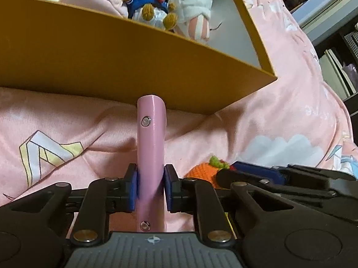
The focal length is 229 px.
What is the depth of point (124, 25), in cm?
14.0
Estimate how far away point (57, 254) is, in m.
0.048
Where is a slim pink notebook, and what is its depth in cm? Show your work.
Location: (151, 155)
Opposite edges: (136, 163), (164, 163)
Apparent size = 164 - 136 = 28 px
True size: about 1.7 cm
Distance = focal length * true size / apparent size = 229 * 1.7 / 28 = 13.9 cm
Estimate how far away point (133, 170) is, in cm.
13.3
